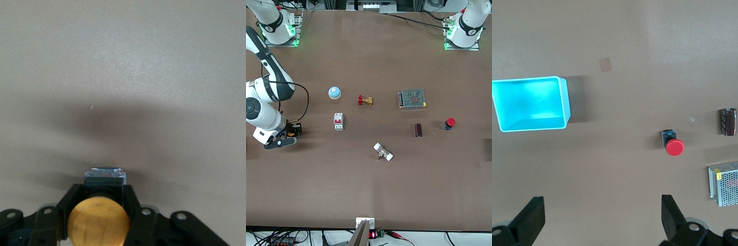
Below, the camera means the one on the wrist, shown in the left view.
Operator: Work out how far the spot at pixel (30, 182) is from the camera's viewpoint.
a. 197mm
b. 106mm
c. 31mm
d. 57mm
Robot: a
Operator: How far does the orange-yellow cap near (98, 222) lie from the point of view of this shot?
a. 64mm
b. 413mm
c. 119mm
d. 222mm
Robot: c
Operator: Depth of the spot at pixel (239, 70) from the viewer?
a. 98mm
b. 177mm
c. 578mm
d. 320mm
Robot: b
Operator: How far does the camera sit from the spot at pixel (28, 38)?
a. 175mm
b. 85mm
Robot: a
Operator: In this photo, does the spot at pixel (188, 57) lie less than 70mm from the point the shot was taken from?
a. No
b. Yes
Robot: a
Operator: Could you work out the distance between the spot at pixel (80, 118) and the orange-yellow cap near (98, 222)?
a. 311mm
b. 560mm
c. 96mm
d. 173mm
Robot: c
